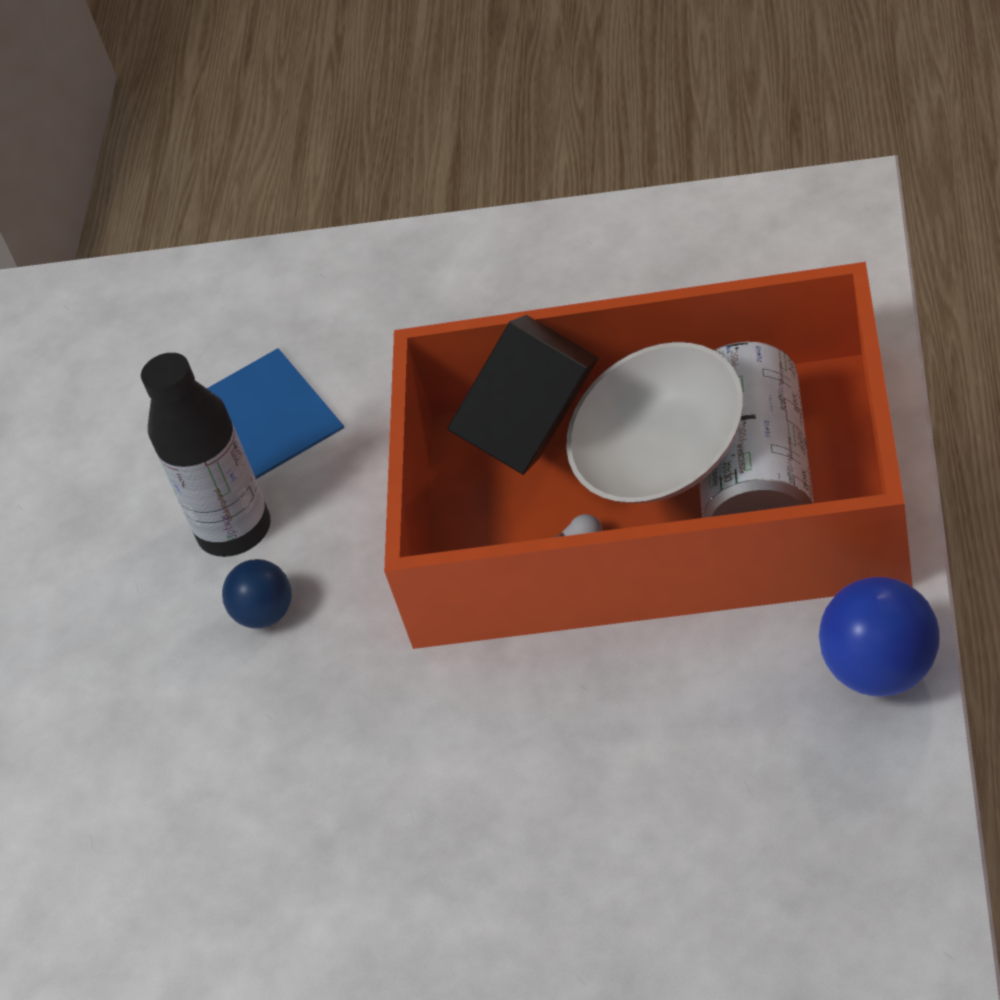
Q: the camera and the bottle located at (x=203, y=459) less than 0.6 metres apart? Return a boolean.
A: False
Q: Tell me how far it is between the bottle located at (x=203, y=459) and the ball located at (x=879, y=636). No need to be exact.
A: ~0.4 metres
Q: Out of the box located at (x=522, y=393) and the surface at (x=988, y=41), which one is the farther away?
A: The surface at (x=988, y=41).
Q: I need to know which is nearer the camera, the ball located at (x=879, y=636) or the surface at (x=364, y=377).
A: That's the ball located at (x=879, y=636).
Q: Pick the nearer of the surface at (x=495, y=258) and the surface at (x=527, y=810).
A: The surface at (x=527, y=810) is nearer.
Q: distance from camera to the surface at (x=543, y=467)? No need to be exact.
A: Around 1.4 metres.
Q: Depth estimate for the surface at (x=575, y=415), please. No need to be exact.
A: It's roughly 1.4 metres from the lens.
